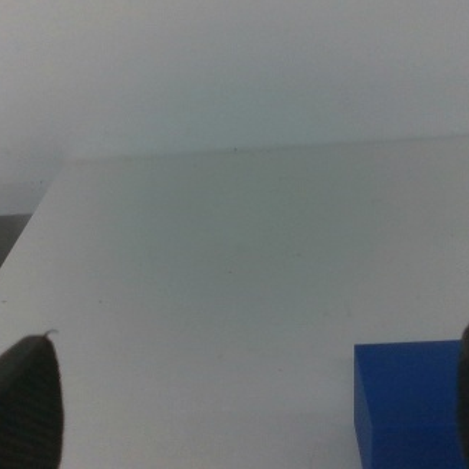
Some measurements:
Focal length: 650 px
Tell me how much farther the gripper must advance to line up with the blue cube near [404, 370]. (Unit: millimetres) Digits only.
144
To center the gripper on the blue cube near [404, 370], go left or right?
right
